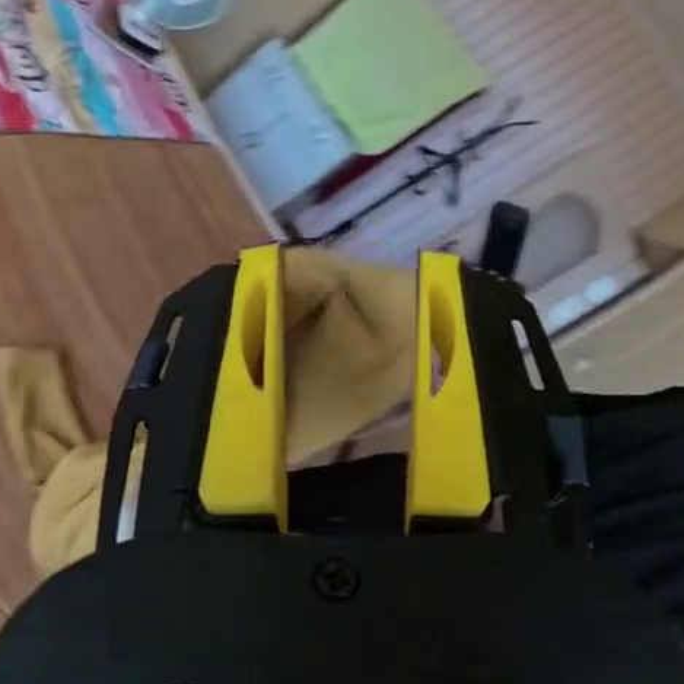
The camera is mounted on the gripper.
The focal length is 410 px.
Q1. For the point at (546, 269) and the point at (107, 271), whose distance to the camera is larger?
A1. the point at (546, 269)

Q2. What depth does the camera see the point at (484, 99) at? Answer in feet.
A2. about 8 feet

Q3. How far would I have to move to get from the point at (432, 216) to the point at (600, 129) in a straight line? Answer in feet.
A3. about 5 feet

